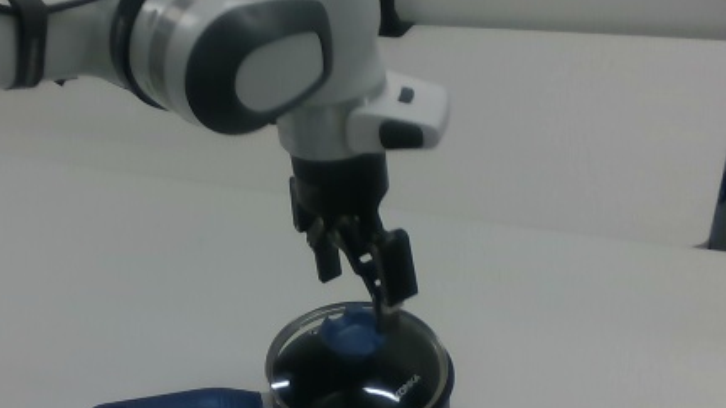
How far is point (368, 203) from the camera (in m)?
0.79
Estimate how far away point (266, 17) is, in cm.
65.5
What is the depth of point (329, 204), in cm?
78.9
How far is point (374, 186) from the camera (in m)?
0.79
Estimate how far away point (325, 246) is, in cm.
90.1
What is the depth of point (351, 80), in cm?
72.6
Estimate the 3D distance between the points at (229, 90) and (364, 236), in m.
0.20
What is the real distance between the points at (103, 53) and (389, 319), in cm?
31.2
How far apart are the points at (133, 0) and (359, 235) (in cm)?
25.1
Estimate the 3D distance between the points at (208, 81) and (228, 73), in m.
0.01
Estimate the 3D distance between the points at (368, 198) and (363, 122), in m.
0.07
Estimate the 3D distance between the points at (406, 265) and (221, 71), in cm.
23.7
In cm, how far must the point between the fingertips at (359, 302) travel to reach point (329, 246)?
5.6
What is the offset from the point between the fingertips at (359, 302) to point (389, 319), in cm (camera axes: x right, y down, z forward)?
1.8, 1.0, -5.6
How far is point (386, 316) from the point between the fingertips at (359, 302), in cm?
6.0
